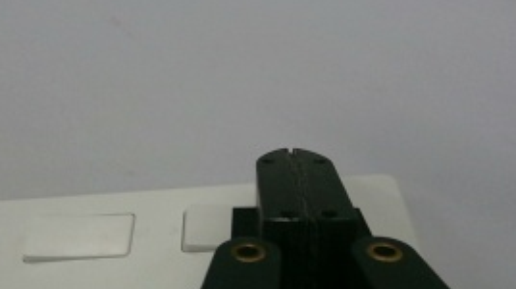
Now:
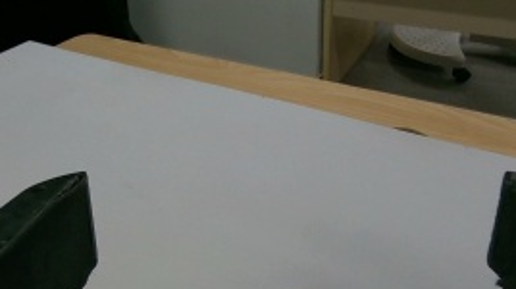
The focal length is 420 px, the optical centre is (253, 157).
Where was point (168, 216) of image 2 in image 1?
[166, 63]
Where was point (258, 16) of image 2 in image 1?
out of view
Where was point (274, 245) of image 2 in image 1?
[323, 111]
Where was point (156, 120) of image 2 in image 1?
out of view
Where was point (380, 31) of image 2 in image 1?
out of view
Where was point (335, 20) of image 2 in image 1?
out of view
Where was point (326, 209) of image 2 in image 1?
[406, 65]
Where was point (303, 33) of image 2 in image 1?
out of view
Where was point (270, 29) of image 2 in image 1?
out of view
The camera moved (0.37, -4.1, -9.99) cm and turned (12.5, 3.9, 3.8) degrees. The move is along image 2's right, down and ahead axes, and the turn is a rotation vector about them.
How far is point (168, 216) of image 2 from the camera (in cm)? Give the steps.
In image 1: (166, 63)
Lens distortion: small
Corrected for the turn = (166, 63) rotated by (-12.5, -3.9, -3.8) degrees = (135, 162)
Parallax in y = 162 − 216 = -54 px
Pixels from centre = 162 − 157 = 5 px
Depth = (focal length × move down − pixels from centre × move ahead) / parallax = (420 × (-4.1) − 5 × (-9.99)) / (-54) = (-1722 − (-49.95)) / (-54) = -1672.05 / (-54) = 31.0 cm
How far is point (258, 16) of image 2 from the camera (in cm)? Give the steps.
In image 1: out of view, so can't triangulate
Depth by eye ≈ 155.2 cm
